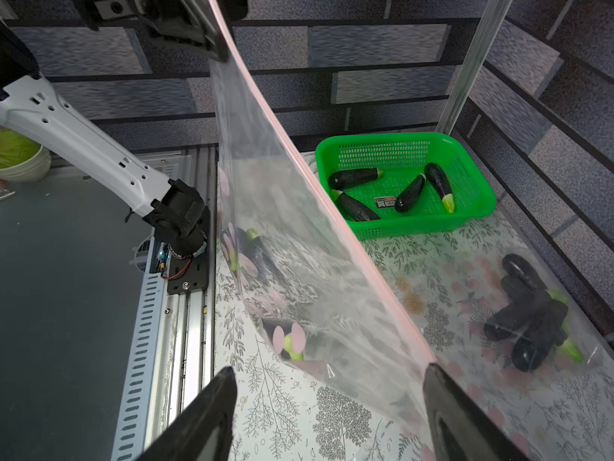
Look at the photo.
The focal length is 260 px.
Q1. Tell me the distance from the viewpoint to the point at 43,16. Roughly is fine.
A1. The depth of the point at 43,16 is 50 centimetres.

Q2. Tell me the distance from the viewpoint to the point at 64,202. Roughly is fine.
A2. The depth of the point at 64,202 is 63 centimetres.

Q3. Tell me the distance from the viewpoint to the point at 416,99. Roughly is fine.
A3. The depth of the point at 416,99 is 75 centimetres.

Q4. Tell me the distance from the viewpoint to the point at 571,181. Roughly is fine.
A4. The depth of the point at 571,181 is 49 centimetres.

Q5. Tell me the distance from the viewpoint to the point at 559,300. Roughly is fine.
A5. The depth of the point at 559,300 is 44 centimetres.

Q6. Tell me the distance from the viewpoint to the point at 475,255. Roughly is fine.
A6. The depth of the point at 475,255 is 56 centimetres.

